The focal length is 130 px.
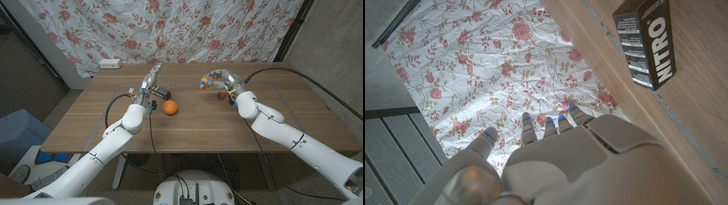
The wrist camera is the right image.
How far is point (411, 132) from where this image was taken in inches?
49.64

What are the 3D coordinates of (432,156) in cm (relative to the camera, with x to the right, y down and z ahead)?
(-109.3, 46.5, 125.1)

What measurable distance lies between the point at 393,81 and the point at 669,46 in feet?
5.388

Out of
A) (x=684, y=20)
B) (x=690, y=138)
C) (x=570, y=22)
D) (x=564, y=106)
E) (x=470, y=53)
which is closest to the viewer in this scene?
(x=684, y=20)

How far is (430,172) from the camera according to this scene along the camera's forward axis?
1.170 meters

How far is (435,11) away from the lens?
0.686m

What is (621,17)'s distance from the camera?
168 mm

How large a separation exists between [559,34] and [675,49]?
447 mm

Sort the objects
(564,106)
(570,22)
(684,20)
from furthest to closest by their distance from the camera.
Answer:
(564,106)
(570,22)
(684,20)

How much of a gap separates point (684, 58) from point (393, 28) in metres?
1.259

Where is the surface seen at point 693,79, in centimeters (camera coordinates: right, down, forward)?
(22.0, -3.4, 18.6)

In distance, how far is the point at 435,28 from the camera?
680mm

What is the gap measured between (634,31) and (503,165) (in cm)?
63.5

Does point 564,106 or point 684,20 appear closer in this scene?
point 684,20

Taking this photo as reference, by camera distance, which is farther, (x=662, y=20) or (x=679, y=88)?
(x=679, y=88)

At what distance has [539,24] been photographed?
0.571m

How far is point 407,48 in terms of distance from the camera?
28.19 inches

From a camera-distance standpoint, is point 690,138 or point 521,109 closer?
point 690,138

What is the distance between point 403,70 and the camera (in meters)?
0.718

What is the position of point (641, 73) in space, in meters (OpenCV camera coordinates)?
(0.158, -0.047, 0.204)

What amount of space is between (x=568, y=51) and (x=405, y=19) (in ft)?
3.088

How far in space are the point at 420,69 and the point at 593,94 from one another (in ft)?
2.965

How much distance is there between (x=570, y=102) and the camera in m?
0.540
